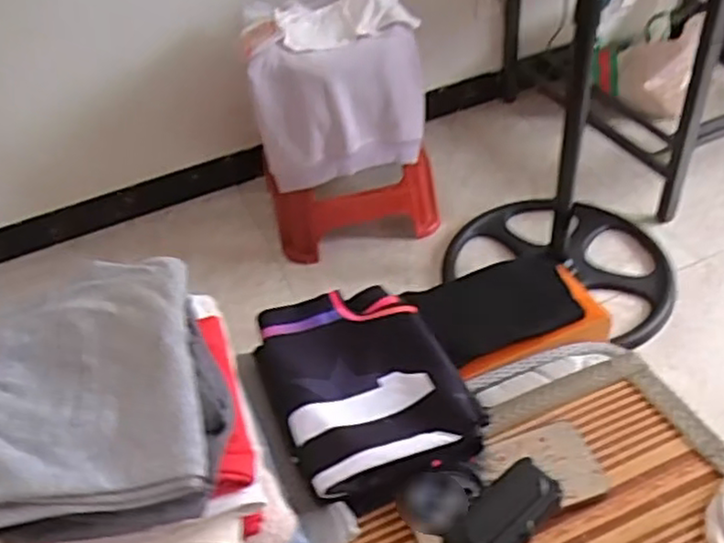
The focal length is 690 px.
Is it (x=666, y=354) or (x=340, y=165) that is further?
(x=340, y=165)

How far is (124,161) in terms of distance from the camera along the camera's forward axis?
80.15 inches

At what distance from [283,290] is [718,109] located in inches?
49.63

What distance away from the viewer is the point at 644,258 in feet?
4.859

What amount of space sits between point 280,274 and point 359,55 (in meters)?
0.517

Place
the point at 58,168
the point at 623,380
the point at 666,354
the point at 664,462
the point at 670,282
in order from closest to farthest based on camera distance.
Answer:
the point at 664,462, the point at 623,380, the point at 666,354, the point at 670,282, the point at 58,168

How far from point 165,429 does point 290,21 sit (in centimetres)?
116.5

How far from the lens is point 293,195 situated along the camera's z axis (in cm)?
157.7

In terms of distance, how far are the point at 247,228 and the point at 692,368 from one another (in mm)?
1124

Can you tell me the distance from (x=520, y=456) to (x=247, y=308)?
943mm

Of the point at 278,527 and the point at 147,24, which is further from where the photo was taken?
the point at 147,24

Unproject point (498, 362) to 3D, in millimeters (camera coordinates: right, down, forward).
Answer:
(141, 94, 714)

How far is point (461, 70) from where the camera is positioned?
2.040 metres

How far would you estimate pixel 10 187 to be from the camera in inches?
77.66

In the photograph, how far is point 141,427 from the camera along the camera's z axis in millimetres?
432

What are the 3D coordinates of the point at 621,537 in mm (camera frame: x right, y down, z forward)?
(214, 221, 573)

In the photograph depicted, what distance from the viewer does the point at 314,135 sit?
147.0 centimetres

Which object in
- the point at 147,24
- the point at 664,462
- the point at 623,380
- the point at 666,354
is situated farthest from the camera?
the point at 147,24

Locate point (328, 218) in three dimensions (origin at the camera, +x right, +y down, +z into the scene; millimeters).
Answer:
(-78, -125, 1621)

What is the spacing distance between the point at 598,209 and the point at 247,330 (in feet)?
2.818

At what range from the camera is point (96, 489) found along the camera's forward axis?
16.04 inches

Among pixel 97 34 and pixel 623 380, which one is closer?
pixel 623 380

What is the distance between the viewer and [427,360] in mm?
645
